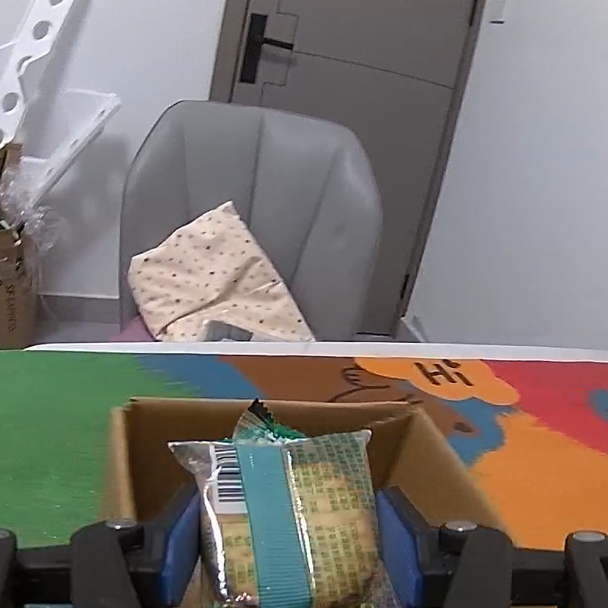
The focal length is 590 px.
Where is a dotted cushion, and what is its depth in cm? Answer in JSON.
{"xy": [212, 282], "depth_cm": 101.0}
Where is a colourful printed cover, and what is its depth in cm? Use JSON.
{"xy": [23, 448], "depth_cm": 36.1}
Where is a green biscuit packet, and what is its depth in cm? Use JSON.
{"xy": [289, 527], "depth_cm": 13.7}
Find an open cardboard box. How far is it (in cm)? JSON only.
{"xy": [444, 463], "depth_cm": 27.6}
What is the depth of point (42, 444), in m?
0.371
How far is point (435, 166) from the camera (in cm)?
203.3
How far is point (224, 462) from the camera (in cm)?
14.8
